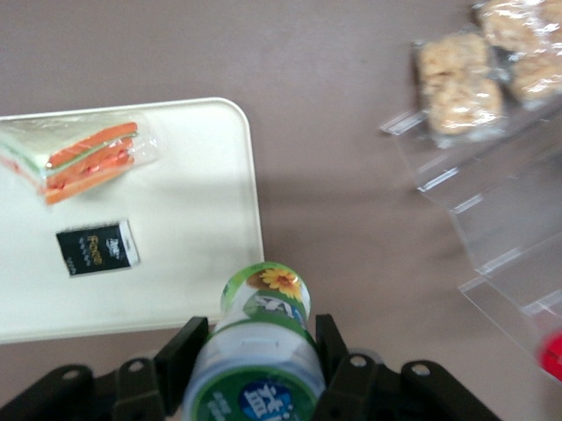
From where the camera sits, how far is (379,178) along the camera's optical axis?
0.392 m

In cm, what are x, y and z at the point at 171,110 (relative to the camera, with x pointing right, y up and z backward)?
(-12.2, 10.9, -36.3)

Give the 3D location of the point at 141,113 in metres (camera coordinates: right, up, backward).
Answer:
(-0.154, 0.105, -0.363)

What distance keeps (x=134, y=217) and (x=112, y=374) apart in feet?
1.027

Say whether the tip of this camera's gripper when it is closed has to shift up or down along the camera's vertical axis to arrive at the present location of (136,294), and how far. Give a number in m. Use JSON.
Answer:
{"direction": "down", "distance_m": 0.050}

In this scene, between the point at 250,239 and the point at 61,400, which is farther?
the point at 250,239

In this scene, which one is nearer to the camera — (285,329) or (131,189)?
(285,329)

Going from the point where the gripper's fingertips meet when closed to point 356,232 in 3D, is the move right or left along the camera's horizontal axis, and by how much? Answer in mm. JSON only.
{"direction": "right", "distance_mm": 96}

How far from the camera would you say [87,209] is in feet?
1.275

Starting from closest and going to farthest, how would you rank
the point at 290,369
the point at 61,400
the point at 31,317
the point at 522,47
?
the point at 61,400
the point at 290,369
the point at 522,47
the point at 31,317

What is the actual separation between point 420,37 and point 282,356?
0.362 metres

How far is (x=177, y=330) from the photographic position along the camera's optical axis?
43.5 centimetres

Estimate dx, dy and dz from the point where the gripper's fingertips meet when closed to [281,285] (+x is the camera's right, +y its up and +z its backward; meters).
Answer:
(0.008, 0.015, -0.021)

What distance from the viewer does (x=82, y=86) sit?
357mm

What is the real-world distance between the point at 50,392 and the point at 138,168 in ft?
1.045

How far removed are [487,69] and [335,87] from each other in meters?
0.148

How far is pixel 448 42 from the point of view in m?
0.336

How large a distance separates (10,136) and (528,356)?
66.8 cm

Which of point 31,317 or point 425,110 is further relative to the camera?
point 31,317

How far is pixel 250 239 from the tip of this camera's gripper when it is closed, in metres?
0.251

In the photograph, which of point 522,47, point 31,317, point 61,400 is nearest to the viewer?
point 61,400

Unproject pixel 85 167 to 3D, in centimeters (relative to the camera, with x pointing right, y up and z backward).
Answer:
(-18.5, 4.1, -31.2)

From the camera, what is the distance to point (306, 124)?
37.4cm

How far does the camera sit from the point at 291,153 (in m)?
0.382

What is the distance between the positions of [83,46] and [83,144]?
0.122 m

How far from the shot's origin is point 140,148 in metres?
0.372

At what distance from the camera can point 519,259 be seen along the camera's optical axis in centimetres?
42.4
